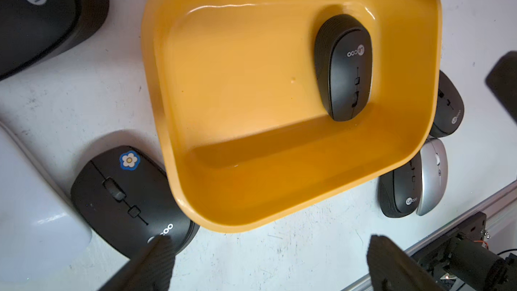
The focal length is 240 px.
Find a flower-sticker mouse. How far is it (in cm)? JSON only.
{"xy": [130, 192], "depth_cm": 16.8}
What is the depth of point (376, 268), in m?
0.09
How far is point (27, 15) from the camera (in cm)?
12.7
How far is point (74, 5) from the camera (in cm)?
13.5
